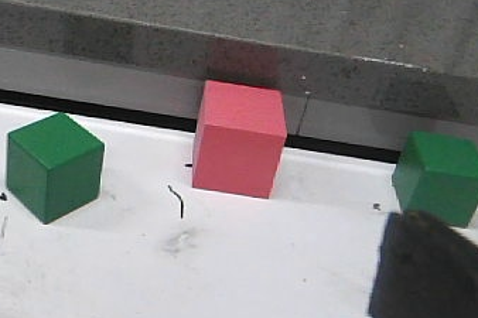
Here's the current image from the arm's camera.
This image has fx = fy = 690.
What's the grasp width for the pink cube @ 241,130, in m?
around 0.062 m
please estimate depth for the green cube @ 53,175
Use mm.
around 447 mm
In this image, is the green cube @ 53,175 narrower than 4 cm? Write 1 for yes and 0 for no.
0
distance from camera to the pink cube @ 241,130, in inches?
around 19.2 in
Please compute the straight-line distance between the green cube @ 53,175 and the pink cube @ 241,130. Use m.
around 0.135 m
